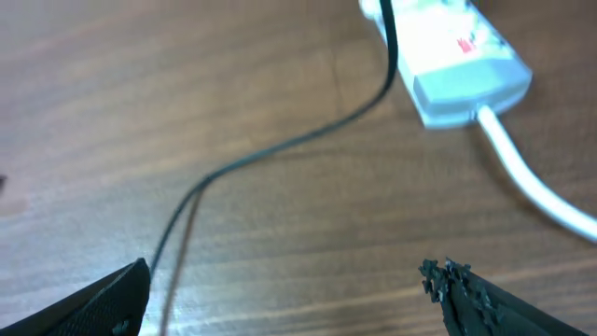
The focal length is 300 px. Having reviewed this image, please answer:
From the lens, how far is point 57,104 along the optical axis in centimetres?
36.4

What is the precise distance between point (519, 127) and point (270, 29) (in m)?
0.255

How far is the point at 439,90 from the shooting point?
19.1 centimetres

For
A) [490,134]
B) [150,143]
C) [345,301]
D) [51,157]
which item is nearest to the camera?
[345,301]

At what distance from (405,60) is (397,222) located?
12.0 cm

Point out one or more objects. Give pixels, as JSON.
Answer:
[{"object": "white cable", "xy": [527, 177]}]

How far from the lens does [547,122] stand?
18.0 cm

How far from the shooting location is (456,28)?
0.703 feet

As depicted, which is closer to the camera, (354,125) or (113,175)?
(354,125)

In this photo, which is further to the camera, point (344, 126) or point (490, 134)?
point (344, 126)

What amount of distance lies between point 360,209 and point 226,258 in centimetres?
8.7

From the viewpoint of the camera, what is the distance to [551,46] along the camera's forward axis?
0.697 feet

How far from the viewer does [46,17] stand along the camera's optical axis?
0.501 meters

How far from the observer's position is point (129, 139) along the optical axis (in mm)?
282

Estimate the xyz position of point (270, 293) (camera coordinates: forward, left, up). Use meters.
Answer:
(0.166, 0.014, -0.070)

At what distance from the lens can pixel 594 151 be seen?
163 millimetres

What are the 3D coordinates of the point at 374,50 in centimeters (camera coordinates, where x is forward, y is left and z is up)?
(26.3, -6.9, 10.1)

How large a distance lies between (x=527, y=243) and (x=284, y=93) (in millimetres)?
195
